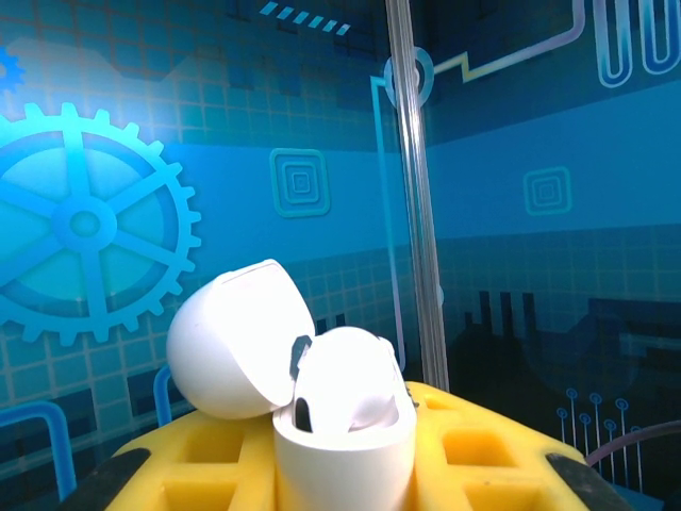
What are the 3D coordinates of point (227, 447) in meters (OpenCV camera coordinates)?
(-0.020, 0.034, 0.073)

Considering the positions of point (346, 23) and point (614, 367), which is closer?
point (614, 367)

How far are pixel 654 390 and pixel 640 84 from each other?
1.441 ft

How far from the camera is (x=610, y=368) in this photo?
0.645 metres

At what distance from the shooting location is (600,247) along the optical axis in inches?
24.94

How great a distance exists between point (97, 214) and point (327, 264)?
0.365 metres

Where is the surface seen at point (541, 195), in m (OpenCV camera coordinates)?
(0.337, -0.100, 0.691)

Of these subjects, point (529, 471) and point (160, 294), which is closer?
point (529, 471)

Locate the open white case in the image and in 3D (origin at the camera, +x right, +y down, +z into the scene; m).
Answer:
(341, 426), at (0.000, 0.027, 0.064)

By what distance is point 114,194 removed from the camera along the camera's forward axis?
1.718 feet

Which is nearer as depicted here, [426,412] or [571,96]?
[426,412]

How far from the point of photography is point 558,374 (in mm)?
708

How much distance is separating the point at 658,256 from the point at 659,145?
6.04 inches

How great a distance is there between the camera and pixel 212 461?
73mm

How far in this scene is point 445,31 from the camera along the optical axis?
78.9cm

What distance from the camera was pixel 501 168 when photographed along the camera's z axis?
29.09 inches

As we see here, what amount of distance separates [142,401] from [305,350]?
550 millimetres

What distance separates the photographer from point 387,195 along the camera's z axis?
83.8cm
